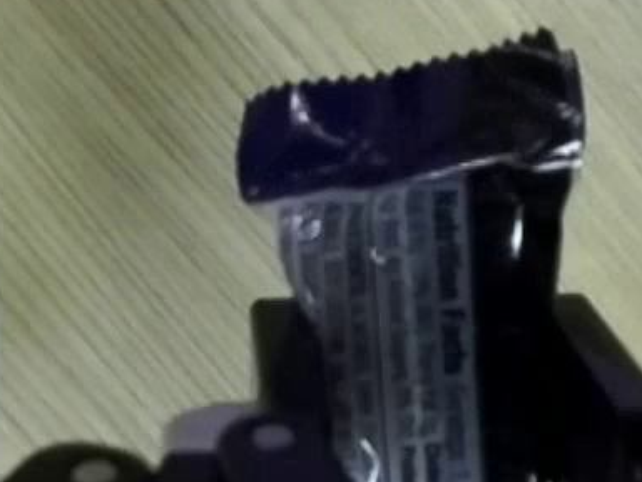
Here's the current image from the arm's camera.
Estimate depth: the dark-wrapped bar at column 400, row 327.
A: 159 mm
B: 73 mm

A

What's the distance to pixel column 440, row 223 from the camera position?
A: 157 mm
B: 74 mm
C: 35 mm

A

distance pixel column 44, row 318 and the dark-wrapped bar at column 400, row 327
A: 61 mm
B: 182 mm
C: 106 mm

B

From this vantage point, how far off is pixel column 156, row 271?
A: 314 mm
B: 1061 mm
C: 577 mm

A

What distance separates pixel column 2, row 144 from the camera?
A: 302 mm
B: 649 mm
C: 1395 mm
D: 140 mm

A

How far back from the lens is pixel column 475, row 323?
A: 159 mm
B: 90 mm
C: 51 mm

A

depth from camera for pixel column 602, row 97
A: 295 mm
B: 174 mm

A

